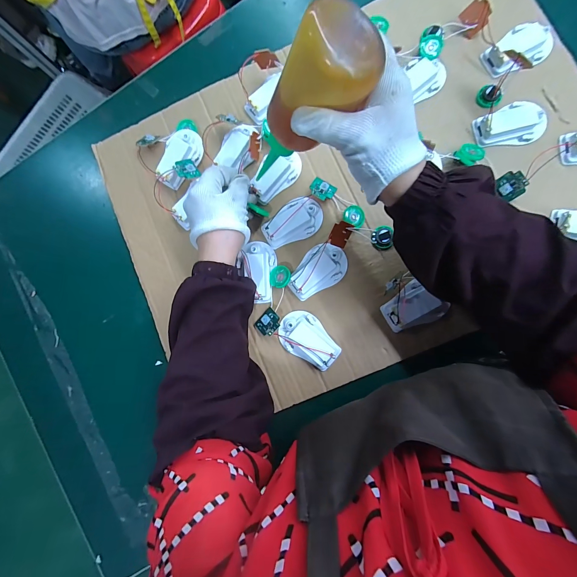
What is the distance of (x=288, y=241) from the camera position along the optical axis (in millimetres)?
368

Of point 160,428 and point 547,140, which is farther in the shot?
point 547,140

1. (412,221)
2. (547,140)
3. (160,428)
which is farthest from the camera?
(547,140)

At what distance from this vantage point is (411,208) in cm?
23.3

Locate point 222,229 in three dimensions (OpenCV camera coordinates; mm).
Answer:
(-72, -64, 310)

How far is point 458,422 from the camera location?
8.01 inches

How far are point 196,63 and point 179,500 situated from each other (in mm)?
544

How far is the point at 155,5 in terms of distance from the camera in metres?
0.63

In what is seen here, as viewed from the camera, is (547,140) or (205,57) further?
(205,57)

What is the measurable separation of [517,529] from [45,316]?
546 millimetres

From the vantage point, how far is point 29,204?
1.430 feet

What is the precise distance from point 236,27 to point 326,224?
12.48 inches

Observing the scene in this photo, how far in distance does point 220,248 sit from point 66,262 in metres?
0.30

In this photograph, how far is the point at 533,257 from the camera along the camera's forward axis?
219 mm

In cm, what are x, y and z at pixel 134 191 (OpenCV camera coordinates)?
(-22.1, -13.9, 40.6)

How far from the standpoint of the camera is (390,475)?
0.20 metres

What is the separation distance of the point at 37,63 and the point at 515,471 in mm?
1584

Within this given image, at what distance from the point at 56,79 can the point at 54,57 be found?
358 mm

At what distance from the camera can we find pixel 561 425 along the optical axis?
0.18 metres

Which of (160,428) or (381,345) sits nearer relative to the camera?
(160,428)

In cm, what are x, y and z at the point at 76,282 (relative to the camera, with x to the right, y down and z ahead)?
(-32.9, -0.9, 43.9)

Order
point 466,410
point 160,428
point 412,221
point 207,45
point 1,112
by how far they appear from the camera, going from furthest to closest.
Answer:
point 1,112, point 207,45, point 160,428, point 412,221, point 466,410

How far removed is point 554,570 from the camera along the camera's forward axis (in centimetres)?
13.2
